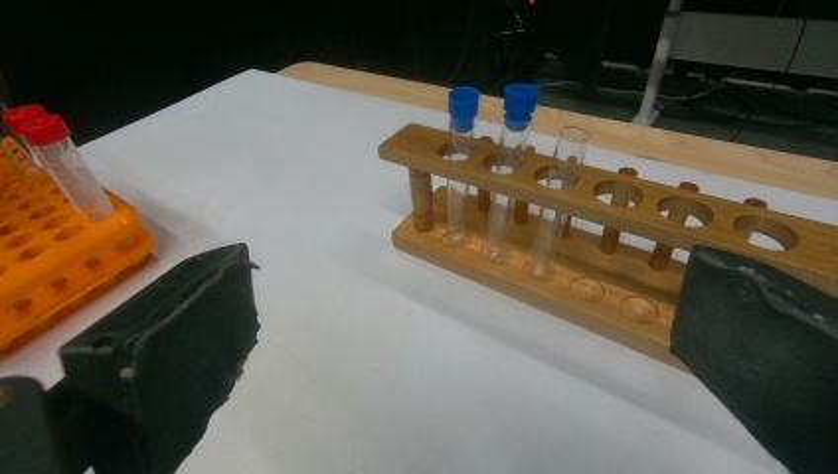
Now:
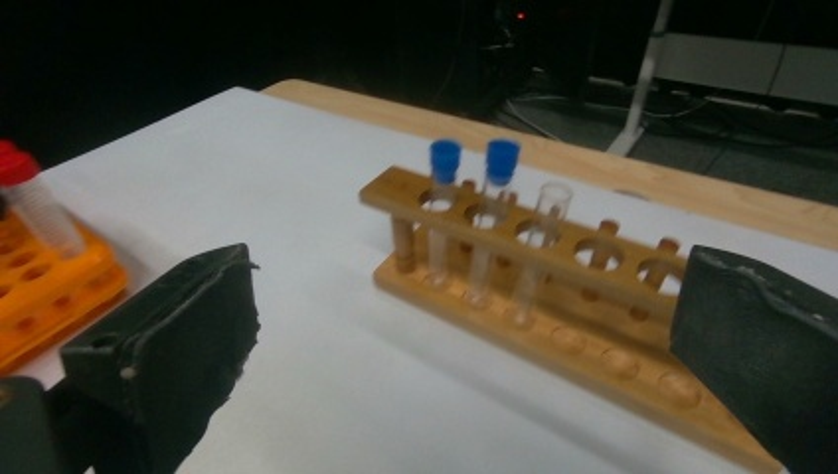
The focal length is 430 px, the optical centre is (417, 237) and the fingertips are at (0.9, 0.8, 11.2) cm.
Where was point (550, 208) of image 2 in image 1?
[568, 157]
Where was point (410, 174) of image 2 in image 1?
[428, 129]
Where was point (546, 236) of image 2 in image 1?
[564, 181]
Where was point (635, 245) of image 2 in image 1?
[655, 185]
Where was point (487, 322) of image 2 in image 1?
[506, 275]
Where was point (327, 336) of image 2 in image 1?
[347, 293]
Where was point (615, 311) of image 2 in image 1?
[634, 262]
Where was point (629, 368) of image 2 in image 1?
[649, 313]
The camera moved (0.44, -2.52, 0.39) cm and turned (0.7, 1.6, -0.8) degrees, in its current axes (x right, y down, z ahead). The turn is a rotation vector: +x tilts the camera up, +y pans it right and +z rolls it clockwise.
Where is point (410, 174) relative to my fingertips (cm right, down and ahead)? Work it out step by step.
Match in image 1: (428, 129)
Lens distortion: small
Without the rotation = (428, 129) rotated by (-0.7, -1.6, 0.8) degrees = (417, 135)
Disparity in y = 135 - 174 = -39 px
Pixels from centre = 135 - 237 = -102 px
Depth = (focal length × move down - pixels from centre × move ahead) / disparity = (430 × (-2.52) - (-102) × 0.39) / (-39) = (-1083.6 - (-39.78)) / (-39) = -1043.82 / (-39) = 26.8 cm
Right of the camera = (x - centre x) × depth / focal length = (410 - 417) × 26.8 / 430 = -0.4 cm
Down from the camera = (y - centre y) × depth / focal length = (174 - 237) × 26.8 / 430 = -3.9 cm
Offset = (right, down, depth) - fingertips = (-0.4, -3.9, 26.8) - (0.9, 0.8, 11.2) = (-1.3, -4.7, 15.6) cm
If I closed now, would that point be between the fingertips? no
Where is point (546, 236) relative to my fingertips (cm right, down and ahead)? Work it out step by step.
Match in image 1: (564, 181)
Lens distortion: small
Without the rotation = (564, 181) rotated by (-0.7, -1.6, 0.8) degrees = (551, 189)
Disparity in y = 189 - 236 = -47 px
Pixels from centre = 189 - 237 = -48 px
Depth = (focal length × move down - pixels from centre × move ahead) / disparity = (430 × (-2.52) - (-48) × 0.39) / (-47) = (-1083.6 - (-18.72)) / (-47) = -1064.88 / (-47) = 22.7 cm
Right of the camera = (x - centre x) × depth / focal length = (546 - 417) × 22.7 / 430 = 6.8 cm
Down from the camera = (y - centre y) × depth / focal length = (236 - 237) × 22.7 / 430 = -0.1 cm
Offset = (right, down, depth) - fingertips = (6.8, -0.1, 22.7) - (0.9, 0.8, 11.2) = (5.9, -0.9, 11.5) cm
If I closed now, would that point be between the fingertips? no
